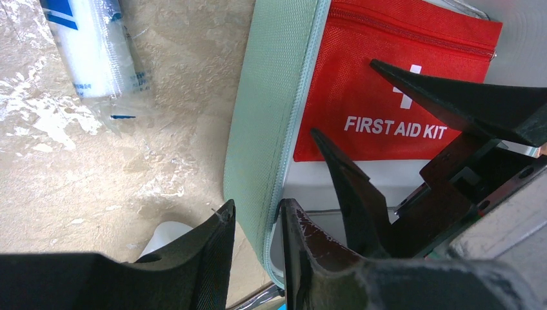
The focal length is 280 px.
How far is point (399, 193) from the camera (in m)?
0.299
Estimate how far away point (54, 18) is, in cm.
12.4
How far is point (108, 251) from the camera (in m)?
0.198
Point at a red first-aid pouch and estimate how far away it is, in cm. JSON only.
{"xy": [437, 42], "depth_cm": 22.7}
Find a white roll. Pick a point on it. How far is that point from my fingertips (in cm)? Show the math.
Where the fingertips would meet: pixel (263, 204), depth: about 14.8 cm
White roll: pixel (86, 22), depth: about 12.4 cm
Ahead = object depth - fingertip depth = 12.4 - 14.8 = -2.4 cm
Right of the fingertips: about -7.9 cm
Down from the fingertips: about -8.6 cm
Straight-line distance = sqrt(ahead^2 + right^2 + down^2) = sqrt((-2.4)^2 + (-7.9)^2 + (-8.6)^2) = 11.9 cm
